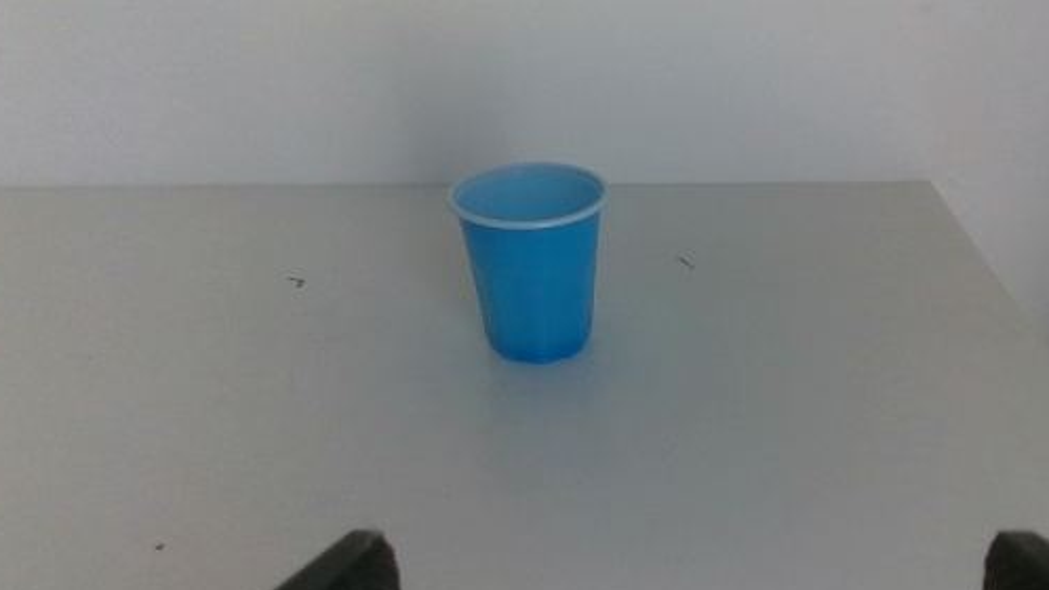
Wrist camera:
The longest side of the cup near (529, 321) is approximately 9 centimetres.
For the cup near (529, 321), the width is 6 centimetres.
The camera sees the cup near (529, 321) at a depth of 44 centimetres.
